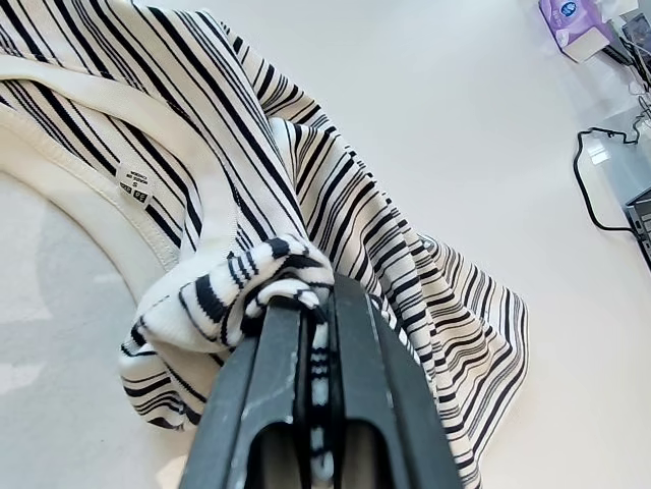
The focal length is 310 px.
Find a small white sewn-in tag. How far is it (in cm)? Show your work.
Pixel: (136, 182)
Edges: (129, 194), (140, 171)
Size in pixels = √((140 − 129)² + (194 − 171)²) = 25 px
Physical size ≈ 1.1 cm
Distance from the camera = focal length × physical size ÷ size in pixels = 310 × 1.1 ÷ 25 = 13.6 cm
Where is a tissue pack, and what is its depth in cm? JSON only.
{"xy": [582, 35], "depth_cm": 58.4}
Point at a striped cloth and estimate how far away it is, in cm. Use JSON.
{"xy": [338, 208], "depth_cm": 14.5}
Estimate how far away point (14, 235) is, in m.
0.117
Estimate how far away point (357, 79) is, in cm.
24.6
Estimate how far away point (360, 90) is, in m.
0.244
